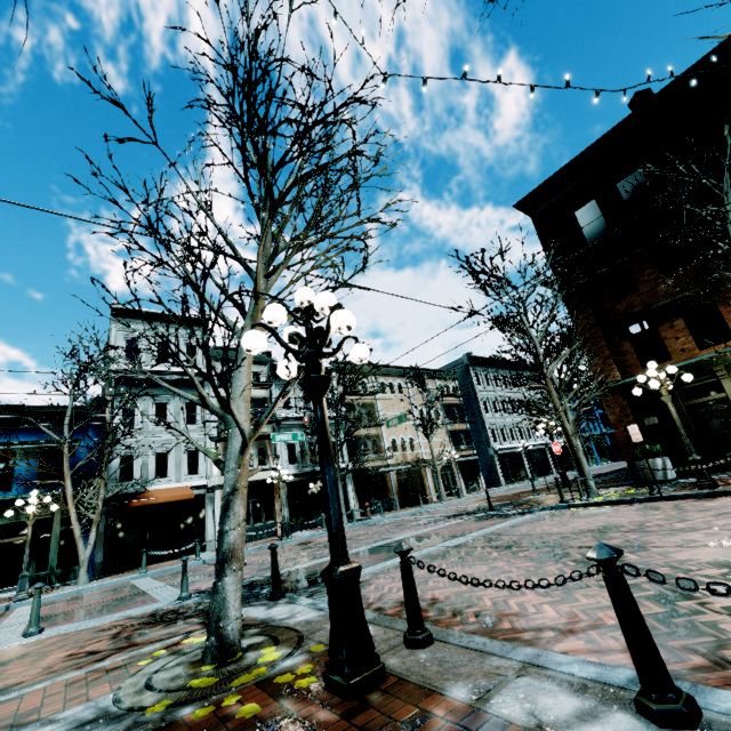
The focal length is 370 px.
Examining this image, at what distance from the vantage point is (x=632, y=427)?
35.7 ft

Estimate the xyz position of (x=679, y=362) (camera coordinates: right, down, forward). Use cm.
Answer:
(1166, -11, 1359)

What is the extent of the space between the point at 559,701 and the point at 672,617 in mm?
2044

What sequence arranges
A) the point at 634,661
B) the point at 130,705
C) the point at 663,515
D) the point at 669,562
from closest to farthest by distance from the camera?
1. the point at 634,661
2. the point at 130,705
3. the point at 669,562
4. the point at 663,515

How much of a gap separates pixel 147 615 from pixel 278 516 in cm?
1559

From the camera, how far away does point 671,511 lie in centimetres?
855

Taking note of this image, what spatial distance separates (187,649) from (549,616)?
4275 millimetres

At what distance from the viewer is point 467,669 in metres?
2.86

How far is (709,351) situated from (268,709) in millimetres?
16717

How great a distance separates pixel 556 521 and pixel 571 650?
25.8 ft

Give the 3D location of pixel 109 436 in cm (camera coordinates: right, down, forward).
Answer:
(-1171, 326, 1669)

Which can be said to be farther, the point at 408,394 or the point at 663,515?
the point at 408,394

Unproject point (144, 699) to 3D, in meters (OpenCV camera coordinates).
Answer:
(-2.01, 3.04, 3.33)

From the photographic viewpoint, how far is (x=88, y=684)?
4.06m

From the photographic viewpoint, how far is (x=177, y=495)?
18.5 m

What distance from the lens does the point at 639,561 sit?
5.26 meters

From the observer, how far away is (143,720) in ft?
9.80

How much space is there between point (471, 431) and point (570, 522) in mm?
29411

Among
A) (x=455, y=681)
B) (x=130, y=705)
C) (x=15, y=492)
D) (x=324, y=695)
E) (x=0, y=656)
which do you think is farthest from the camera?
(x=15, y=492)

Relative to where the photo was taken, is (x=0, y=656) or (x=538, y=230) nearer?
(x=0, y=656)

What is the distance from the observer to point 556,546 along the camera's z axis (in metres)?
7.09

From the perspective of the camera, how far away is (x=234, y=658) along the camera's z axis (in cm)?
391

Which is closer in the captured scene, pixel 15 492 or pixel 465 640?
pixel 465 640
